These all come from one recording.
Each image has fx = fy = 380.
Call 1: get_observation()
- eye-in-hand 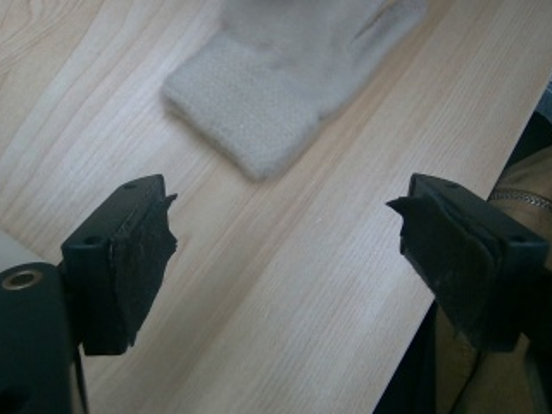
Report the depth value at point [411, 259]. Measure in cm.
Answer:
Roughly 10.3 cm.
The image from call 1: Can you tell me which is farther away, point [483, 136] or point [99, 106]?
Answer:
Point [483, 136].
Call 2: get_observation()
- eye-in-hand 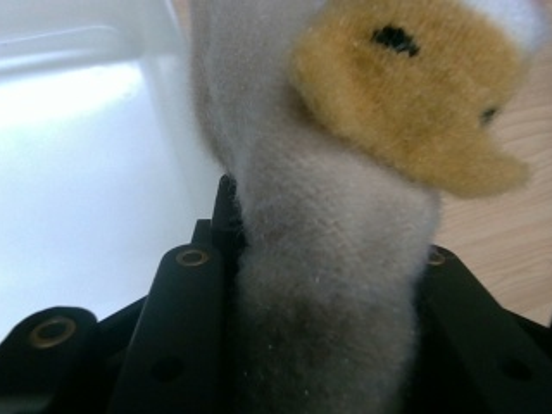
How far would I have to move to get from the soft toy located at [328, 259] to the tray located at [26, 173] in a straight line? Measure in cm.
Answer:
Roughly 24.2 cm.
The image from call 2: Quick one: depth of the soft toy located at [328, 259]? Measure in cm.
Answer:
Roughly 6.5 cm.
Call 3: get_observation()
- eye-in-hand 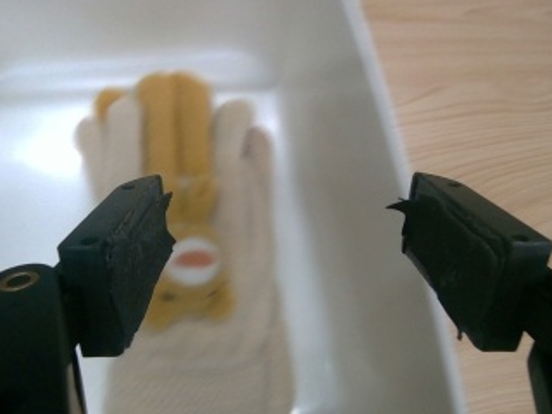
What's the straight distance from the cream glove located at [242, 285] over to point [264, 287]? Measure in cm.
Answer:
Roughly 1.4 cm.
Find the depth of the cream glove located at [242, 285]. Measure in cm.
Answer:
Roughly 21.3 cm.
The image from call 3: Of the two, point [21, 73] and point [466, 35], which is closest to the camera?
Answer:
Point [21, 73].
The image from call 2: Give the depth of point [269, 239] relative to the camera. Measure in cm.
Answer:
Roughly 7.1 cm.
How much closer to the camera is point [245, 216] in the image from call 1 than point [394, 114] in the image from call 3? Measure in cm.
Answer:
6.6 cm.
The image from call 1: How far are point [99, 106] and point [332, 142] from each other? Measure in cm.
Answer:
Roughly 13.1 cm.
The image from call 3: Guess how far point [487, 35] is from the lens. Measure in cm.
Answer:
Roughly 29.8 cm.
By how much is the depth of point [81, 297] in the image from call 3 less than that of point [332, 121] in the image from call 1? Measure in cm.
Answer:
15.2 cm.
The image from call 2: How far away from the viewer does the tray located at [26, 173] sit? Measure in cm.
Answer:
Roughly 23.4 cm.
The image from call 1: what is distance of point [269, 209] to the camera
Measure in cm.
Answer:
Roughly 20.2 cm.
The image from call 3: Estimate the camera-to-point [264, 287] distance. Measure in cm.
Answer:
Roughly 21.8 cm.
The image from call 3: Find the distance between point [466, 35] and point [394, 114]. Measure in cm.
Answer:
Roughly 9.9 cm.
